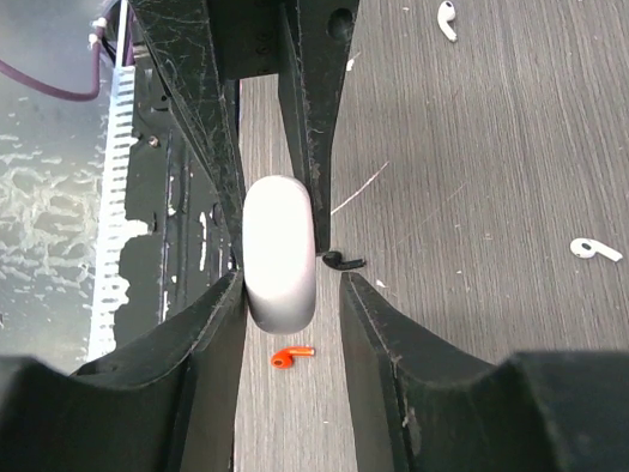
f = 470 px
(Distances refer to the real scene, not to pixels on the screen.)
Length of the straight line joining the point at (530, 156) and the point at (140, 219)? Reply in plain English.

Roughly 0.321m in a straight line.

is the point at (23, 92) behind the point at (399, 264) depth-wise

Yes.

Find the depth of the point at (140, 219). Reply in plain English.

Its depth is about 0.407m.

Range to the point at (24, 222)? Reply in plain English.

Somewhere near 0.433m.

